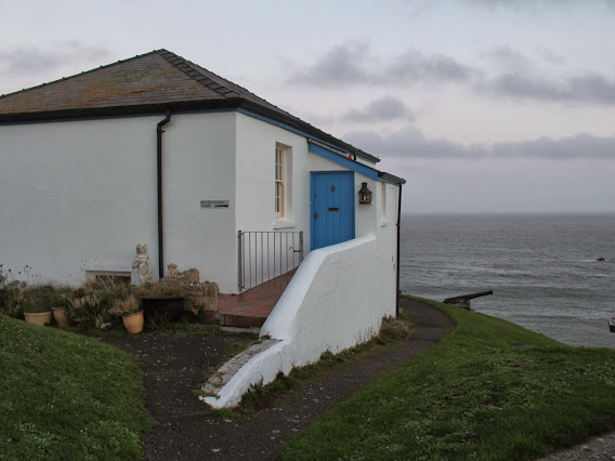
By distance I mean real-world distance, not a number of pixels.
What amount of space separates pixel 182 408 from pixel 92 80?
951 cm

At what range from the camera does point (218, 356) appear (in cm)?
731

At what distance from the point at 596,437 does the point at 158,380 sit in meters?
4.55

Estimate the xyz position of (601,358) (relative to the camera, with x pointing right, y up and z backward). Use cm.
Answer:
(391, -171, -740)

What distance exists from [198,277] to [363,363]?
11.3ft

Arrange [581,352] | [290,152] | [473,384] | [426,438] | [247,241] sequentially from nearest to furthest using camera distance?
[426,438] < [473,384] < [581,352] < [247,241] < [290,152]

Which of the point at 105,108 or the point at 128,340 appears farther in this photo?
the point at 105,108

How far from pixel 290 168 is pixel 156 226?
3.62 meters

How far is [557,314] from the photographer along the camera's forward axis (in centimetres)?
3793

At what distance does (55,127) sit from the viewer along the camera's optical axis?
11473 mm

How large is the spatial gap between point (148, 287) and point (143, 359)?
2.15 meters

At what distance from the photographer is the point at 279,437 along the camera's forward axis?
5417mm

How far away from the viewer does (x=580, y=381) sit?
607cm

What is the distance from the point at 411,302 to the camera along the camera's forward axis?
23614 mm

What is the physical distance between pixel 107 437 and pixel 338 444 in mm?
2011

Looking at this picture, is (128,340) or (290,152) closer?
(128,340)

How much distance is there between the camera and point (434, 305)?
2283 centimetres

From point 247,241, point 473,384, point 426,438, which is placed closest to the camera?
point 426,438

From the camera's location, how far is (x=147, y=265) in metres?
10.4

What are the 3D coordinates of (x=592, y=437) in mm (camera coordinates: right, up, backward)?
(2405, -1747, -4695)

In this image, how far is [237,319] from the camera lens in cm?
869

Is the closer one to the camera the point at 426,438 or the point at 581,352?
the point at 426,438

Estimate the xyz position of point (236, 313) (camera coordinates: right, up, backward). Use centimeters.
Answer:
(-112, -131, -887)
